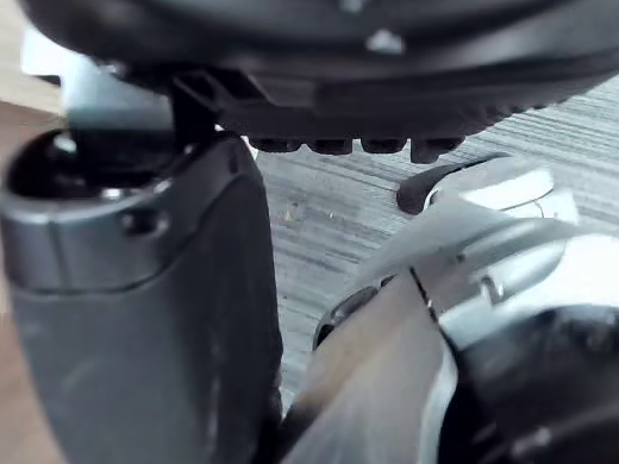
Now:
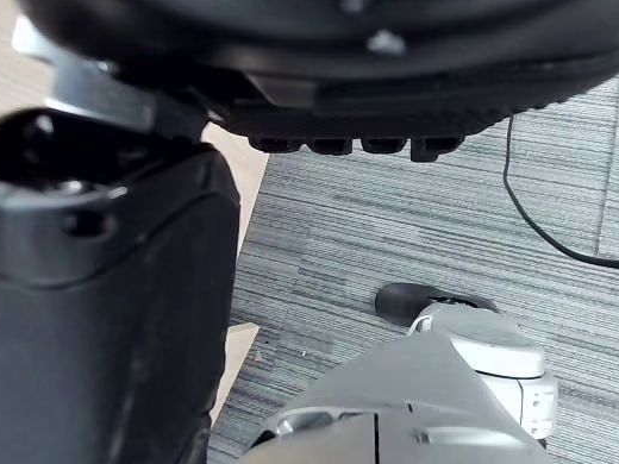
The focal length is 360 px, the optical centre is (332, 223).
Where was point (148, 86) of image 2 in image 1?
on the gripper
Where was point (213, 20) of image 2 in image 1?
on the gripper
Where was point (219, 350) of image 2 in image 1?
on the gripper
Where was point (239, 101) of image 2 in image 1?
on the gripper
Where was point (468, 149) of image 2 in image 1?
hidden
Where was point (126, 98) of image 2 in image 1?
moved
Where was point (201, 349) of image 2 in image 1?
on the gripper
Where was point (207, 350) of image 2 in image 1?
on the gripper
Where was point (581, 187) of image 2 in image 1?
out of view
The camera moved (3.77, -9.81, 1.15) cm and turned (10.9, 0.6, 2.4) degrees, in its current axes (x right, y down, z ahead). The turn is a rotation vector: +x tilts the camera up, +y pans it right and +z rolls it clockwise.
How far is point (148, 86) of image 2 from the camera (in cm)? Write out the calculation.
Match in image 1: it moves with the camera, so can't triangulate
Depth ≈ 5.2 cm
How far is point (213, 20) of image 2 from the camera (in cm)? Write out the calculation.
Match in image 1: it moves with the camera, so can't triangulate
Depth ≈ 4.2 cm
